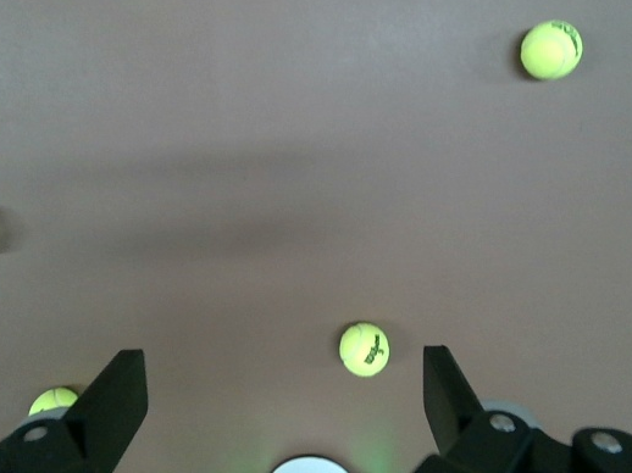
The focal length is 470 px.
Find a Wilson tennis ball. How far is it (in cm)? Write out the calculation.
Location: (550, 53)
Edges: (552, 21), (552, 78)
Span in pixels = 78 − 21 = 57 px
True span ≈ 6.6 cm
Depth = focal length × true span / span in pixels = 470 × 6.6 / 57 = 54.4 cm
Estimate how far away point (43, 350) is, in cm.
70.8
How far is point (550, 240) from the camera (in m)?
0.649
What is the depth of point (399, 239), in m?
0.654
